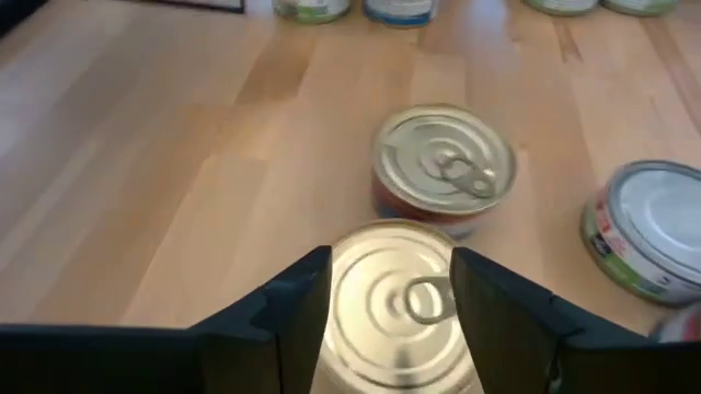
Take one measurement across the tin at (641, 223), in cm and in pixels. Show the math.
Physical size ≈ 8.2 cm
Opposite edges: (641, 161), (641, 296)
Size in the image = 296 − 161 = 135 px
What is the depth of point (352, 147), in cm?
25.9
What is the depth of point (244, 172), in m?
0.24
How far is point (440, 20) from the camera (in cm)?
35.6
